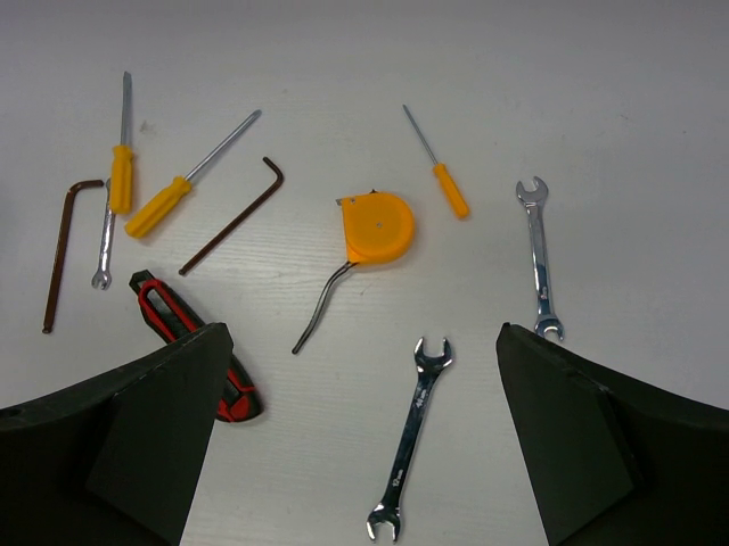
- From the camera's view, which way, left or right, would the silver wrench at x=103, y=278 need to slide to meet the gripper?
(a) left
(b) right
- (b)
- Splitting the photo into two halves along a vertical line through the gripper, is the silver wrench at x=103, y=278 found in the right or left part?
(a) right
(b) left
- (b)
